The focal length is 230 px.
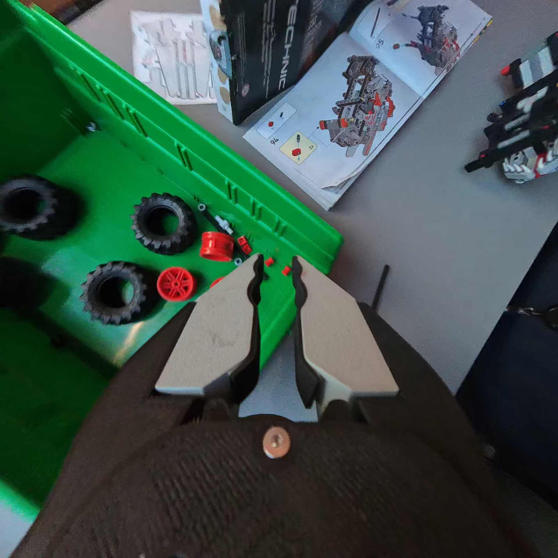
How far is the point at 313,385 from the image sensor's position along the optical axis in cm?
7.1

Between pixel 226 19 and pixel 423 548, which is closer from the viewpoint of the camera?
pixel 423 548

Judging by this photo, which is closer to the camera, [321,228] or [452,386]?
[321,228]

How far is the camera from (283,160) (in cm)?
26.1

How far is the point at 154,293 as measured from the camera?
21.3 cm

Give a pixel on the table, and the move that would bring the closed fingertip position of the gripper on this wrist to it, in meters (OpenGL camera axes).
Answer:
[438, 241], offset (0.189, 0.029, -0.125)

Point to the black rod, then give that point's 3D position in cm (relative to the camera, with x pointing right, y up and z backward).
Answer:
(379, 285), at (11.2, -0.7, -25.9)

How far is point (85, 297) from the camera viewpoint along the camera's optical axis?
0.19 meters

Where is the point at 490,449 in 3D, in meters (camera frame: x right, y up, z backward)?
(0.339, -0.273, -0.374)

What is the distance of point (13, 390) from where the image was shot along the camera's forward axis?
0.495 feet

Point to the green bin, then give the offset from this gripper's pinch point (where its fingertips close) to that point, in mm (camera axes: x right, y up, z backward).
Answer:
[211, 169], offset (-50, 67, -22)

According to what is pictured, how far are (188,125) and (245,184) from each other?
0.163ft

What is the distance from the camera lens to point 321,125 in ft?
0.89

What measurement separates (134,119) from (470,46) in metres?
0.45

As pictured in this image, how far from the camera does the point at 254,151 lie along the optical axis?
10.39 inches

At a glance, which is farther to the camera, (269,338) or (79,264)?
(79,264)

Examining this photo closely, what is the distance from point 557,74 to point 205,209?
0.40 meters

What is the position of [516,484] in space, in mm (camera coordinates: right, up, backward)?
(289, -251, -285)

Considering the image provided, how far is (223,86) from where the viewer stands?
226mm

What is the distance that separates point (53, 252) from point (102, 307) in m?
0.08
